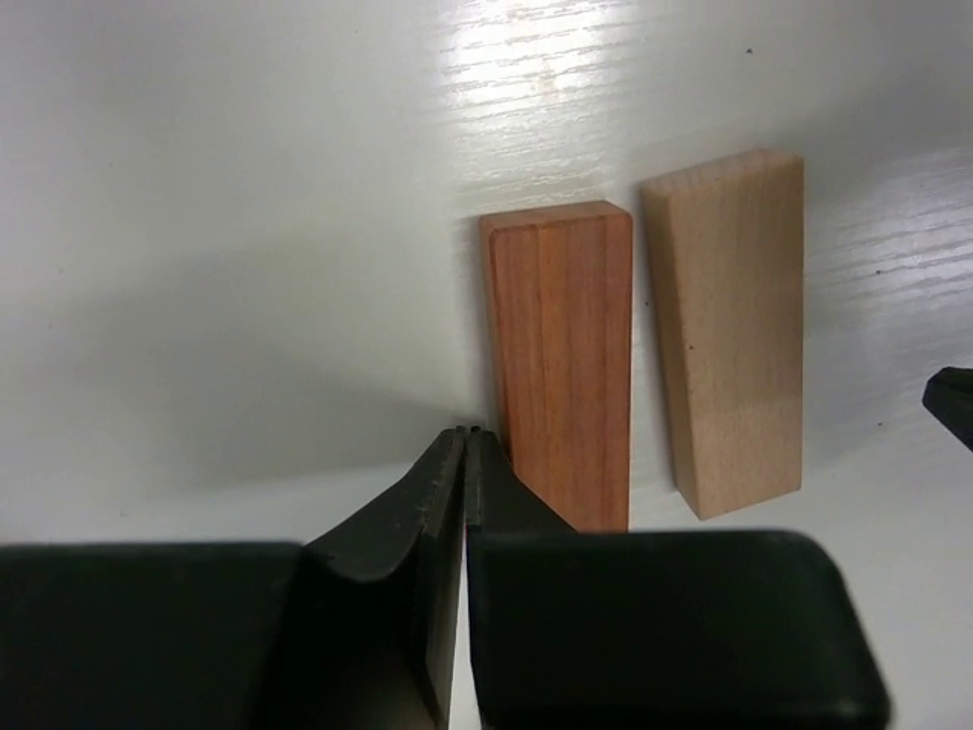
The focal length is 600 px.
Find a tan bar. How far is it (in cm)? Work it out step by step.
Position in the image: (730, 326)
Edge pixels: (657, 342), (802, 327)
Size in pixels = √((802 − 657)² + (342 − 327)²) = 146 px
Real size ≈ 3.3 cm
Depth = focal length × real size ÷ size in pixels = 600 × 3.3 ÷ 146 = 13.6 cm
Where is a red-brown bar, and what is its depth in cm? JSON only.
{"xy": [561, 367], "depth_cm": 13.1}
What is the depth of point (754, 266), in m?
0.129
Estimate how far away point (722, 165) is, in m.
0.126
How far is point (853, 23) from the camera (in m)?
0.123
